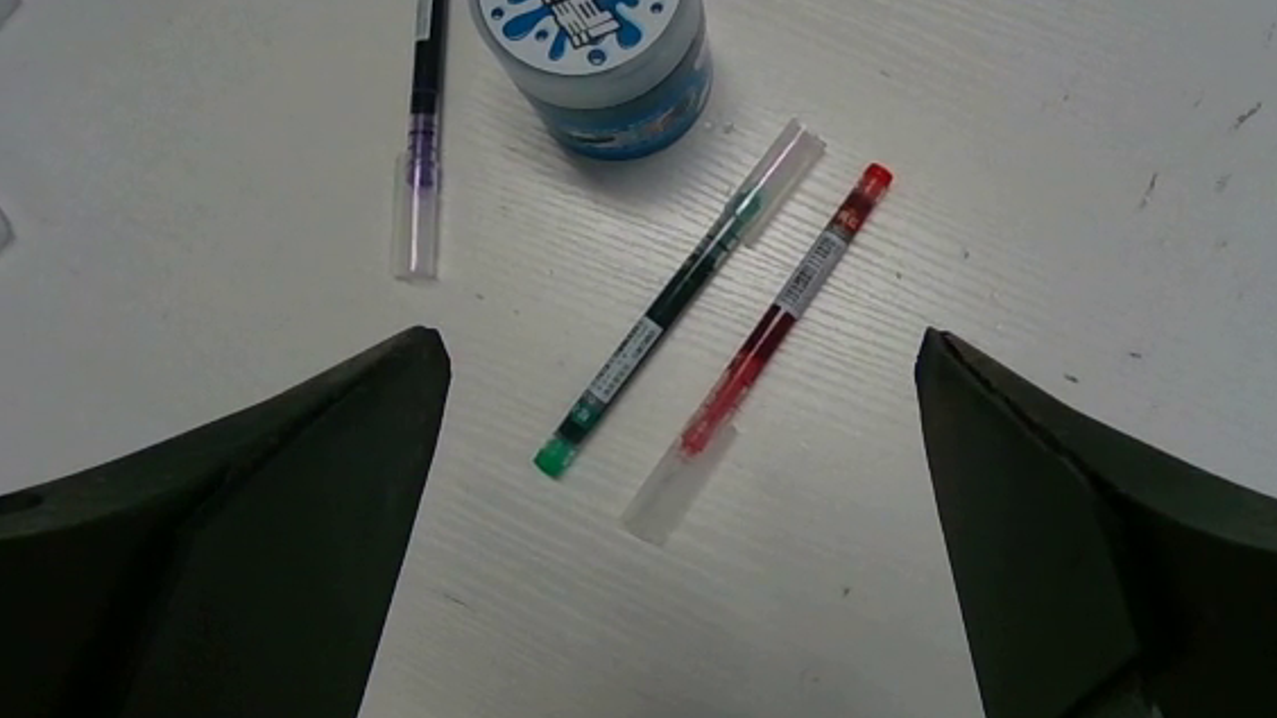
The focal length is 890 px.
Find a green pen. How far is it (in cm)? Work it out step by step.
Position in the image: (666, 304)
Edges: (545, 474), (810, 133)
Size in the image = √((810 − 545)² + (474 − 133)²) = 432 px
Actual size ≈ 14.4 cm
Distance = focal length × actual size / size in the image = 890 × 14.4 / 432 = 29.7 cm
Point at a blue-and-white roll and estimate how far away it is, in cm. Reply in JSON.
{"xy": [589, 14], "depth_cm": 24.3}
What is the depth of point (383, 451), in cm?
12.3
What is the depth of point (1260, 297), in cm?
28.7
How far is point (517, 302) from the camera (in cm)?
29.9
